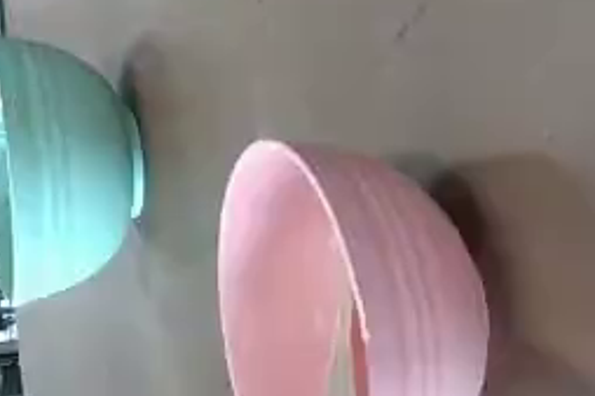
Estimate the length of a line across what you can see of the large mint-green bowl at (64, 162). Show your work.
True size ~ 16.3 cm
Opposite edges: (51, 49), (76, 282)
Apparent size = sqrt((76 - 51)**2 + (282 - 49)**2) = 234 px
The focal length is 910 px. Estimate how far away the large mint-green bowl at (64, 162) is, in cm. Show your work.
Distance = focal length * true size / apparent size = 910 * 16.3 / 234 = 63.4 cm
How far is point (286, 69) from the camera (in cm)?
40.3
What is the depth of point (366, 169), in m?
0.258
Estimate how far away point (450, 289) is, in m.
0.247
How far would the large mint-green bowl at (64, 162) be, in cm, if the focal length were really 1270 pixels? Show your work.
Distance = focal length * true size / apparent size = 1270 * 16.3 / 234 = 88.5 cm
